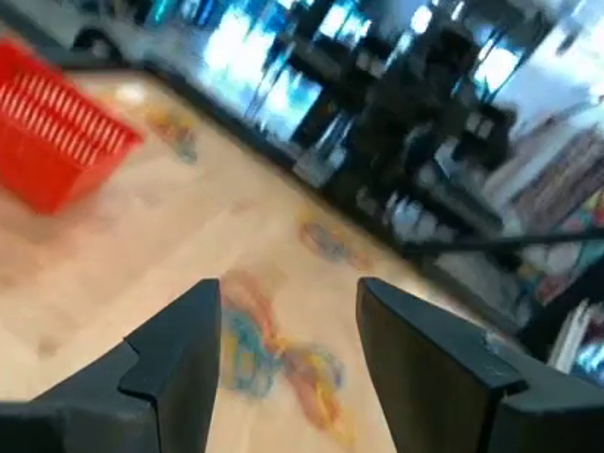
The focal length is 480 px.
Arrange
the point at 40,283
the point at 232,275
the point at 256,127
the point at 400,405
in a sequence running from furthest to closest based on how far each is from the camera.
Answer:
the point at 256,127
the point at 232,275
the point at 40,283
the point at 400,405

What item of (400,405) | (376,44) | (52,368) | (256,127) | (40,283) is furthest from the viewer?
(256,127)

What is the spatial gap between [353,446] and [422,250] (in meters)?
0.449

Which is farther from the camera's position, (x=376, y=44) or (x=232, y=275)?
(x=376, y=44)

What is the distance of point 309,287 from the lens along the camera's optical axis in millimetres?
495

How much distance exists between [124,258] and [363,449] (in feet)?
0.728

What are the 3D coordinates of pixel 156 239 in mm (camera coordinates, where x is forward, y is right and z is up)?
(390, -123, -11)

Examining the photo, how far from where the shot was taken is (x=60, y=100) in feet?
1.265

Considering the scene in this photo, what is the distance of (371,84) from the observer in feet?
1.772

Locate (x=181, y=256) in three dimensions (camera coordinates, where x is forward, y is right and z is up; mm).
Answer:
(393, -102, -25)

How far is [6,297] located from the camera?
25.0cm

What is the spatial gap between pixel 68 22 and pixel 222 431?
3.906m

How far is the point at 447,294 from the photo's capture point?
751mm

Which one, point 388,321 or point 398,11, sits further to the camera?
point 398,11

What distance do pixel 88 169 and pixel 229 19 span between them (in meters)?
4.021

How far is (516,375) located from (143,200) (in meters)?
0.399

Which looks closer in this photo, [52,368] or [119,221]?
[52,368]

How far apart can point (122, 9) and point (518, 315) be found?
437.6cm

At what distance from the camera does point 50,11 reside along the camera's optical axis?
3.358 metres

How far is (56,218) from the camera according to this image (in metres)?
0.329

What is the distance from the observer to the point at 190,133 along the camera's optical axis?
63.3 cm

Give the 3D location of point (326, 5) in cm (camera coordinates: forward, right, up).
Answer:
(109.0, 5.4, 50.3)

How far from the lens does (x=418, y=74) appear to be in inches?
20.49
